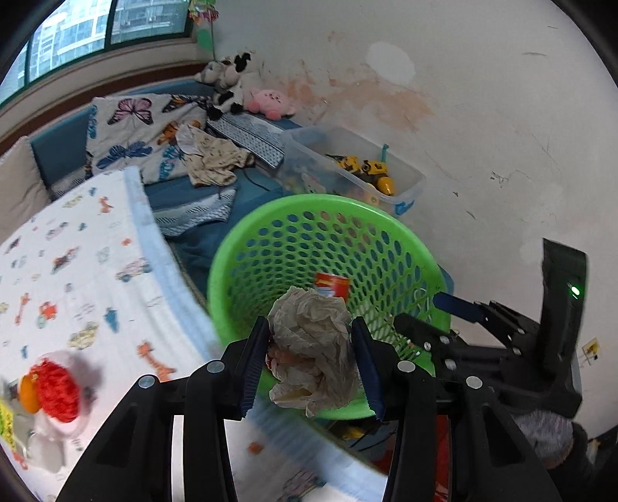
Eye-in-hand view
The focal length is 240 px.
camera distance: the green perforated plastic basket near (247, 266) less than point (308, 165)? yes
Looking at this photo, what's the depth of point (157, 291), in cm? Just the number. 22.1
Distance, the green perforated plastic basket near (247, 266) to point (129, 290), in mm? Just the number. 151
